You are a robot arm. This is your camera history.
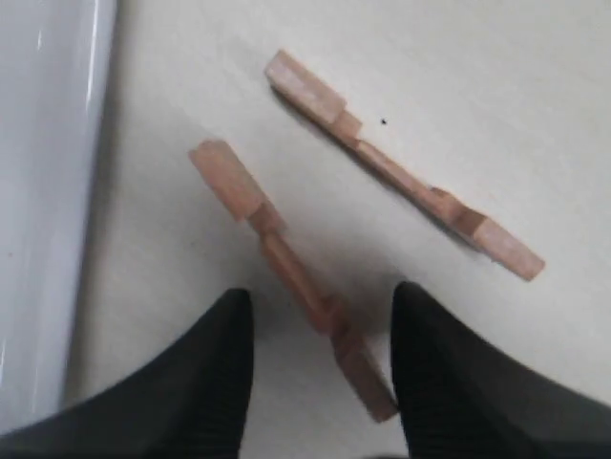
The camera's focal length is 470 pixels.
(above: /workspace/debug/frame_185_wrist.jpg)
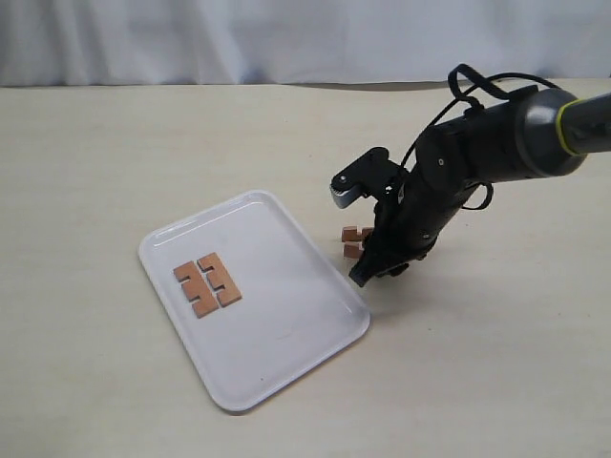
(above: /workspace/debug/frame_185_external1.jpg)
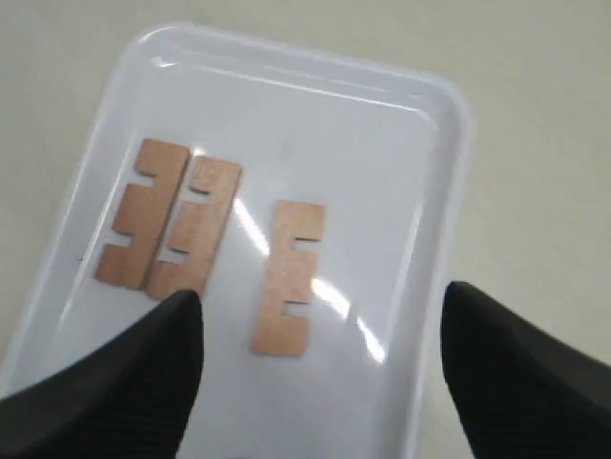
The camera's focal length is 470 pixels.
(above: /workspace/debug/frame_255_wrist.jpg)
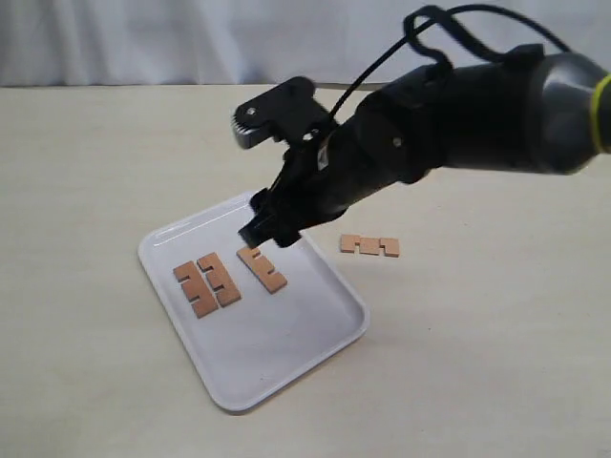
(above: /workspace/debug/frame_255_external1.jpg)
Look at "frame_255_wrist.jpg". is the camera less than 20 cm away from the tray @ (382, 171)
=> No
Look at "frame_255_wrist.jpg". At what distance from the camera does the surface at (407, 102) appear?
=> 26.8 cm
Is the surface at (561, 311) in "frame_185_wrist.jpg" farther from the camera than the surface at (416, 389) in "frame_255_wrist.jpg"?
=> No
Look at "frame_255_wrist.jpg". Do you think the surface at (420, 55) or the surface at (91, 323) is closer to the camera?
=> The surface at (91, 323)
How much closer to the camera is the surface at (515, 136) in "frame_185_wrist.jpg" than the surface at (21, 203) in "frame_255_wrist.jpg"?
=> 11.7 cm
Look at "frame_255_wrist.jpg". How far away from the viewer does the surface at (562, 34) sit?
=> 28.1 cm
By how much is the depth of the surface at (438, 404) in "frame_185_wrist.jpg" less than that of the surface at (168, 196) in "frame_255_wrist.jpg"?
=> 16.8 cm
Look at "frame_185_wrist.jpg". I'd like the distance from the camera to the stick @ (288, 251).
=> 12.5 cm
